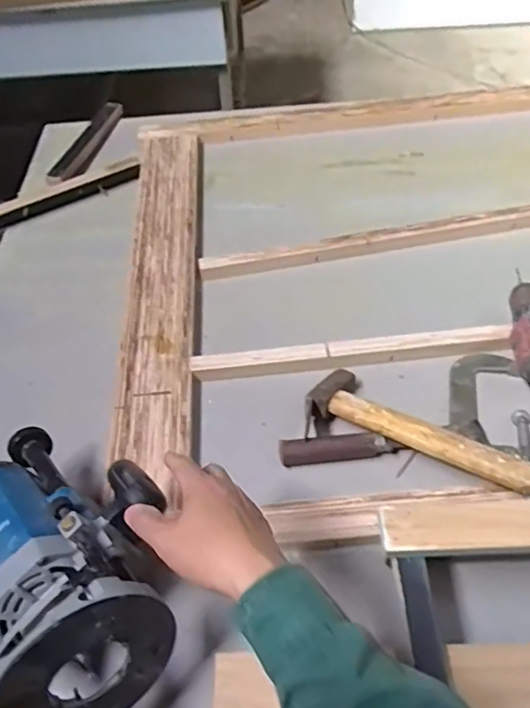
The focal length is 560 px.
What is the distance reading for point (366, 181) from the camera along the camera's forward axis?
1.05 m

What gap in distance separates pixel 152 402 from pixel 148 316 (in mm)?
149

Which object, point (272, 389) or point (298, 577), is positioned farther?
point (272, 389)

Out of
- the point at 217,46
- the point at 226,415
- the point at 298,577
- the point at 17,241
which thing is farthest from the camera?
the point at 217,46

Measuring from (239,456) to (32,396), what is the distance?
33.2 cm

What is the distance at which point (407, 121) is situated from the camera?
1.08m

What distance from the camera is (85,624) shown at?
39.4cm

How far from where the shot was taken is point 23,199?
0.98 meters

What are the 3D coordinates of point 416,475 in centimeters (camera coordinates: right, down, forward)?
(18.2, 14.6, 66.4)

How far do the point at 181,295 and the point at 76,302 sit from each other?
162 mm

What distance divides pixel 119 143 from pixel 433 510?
0.95 meters

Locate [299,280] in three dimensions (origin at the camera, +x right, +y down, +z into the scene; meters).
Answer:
(0.050, -0.106, 0.851)

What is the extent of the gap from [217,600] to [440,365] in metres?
0.42

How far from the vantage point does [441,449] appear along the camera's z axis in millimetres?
622

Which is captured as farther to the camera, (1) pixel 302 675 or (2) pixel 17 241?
(2) pixel 17 241

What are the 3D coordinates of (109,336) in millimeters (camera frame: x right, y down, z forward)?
(-235, -25, 854)

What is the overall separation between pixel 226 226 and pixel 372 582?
0.64 meters

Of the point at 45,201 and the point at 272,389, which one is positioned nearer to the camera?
the point at 272,389

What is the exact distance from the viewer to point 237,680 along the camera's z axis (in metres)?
0.45

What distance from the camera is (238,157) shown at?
1.08m

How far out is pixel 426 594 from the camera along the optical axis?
0.47m

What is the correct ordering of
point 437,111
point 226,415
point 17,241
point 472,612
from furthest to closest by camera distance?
point 437,111 > point 17,241 > point 226,415 > point 472,612

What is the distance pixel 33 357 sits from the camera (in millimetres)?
829
